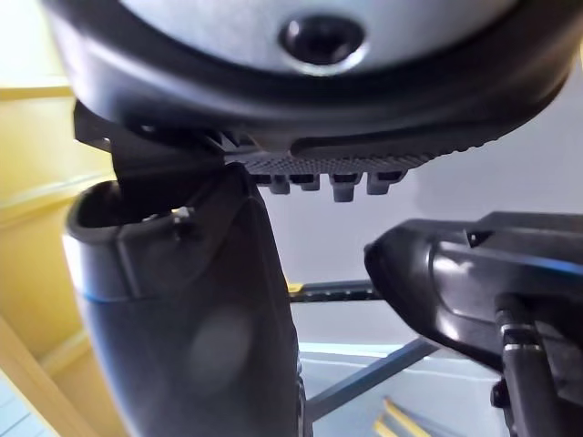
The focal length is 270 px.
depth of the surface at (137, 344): 56 millimeters
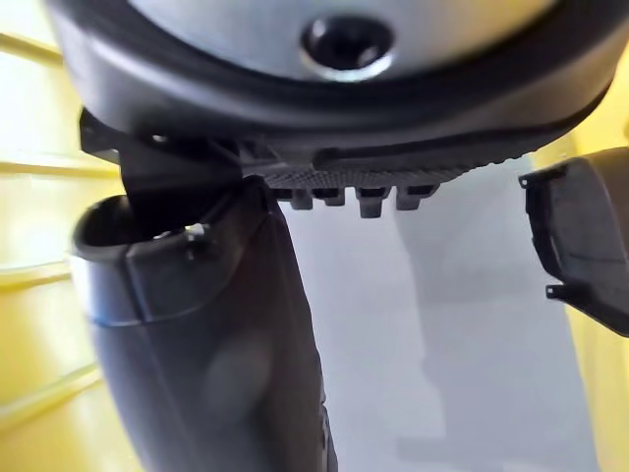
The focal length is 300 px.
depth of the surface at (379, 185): 95 millimeters
